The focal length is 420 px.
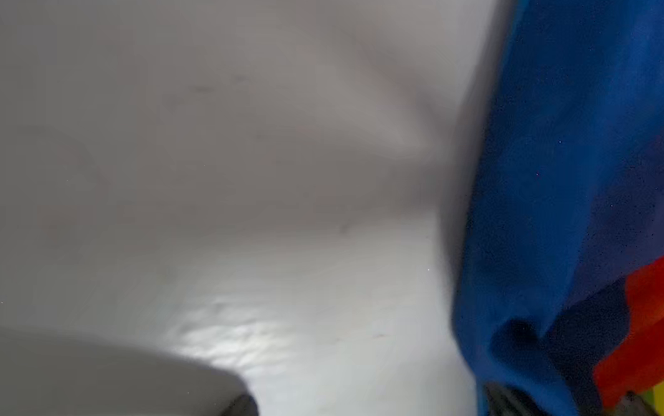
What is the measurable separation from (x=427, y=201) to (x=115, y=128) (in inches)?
2.87

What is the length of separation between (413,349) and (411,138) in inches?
2.47

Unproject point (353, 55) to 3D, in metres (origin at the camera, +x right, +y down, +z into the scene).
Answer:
(0.005, -0.031, 0.091)

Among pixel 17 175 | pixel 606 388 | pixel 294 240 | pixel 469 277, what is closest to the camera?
pixel 17 175

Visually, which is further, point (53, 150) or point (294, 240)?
point (294, 240)

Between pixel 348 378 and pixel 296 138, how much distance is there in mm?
65

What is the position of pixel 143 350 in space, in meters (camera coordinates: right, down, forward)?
(-0.033, 0.024, 0.091)

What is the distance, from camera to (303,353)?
11.0cm

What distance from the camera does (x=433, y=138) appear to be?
0.11 meters

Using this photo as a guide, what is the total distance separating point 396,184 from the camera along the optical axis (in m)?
0.11

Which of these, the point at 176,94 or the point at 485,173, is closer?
the point at 176,94

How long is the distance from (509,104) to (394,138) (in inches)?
1.39

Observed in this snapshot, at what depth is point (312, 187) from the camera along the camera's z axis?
9.7cm

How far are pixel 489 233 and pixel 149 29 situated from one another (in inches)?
3.70

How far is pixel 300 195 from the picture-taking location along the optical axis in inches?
3.79

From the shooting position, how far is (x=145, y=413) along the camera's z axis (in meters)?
0.10

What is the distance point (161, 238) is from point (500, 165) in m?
0.08

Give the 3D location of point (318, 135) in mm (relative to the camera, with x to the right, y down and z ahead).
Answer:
(-2, -15, 93)

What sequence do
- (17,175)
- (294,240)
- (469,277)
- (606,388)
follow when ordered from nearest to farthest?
(17,175) → (294,240) → (469,277) → (606,388)

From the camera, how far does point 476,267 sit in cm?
12.3

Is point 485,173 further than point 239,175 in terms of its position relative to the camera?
Yes

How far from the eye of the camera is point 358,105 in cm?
9.6

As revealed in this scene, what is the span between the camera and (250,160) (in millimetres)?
89
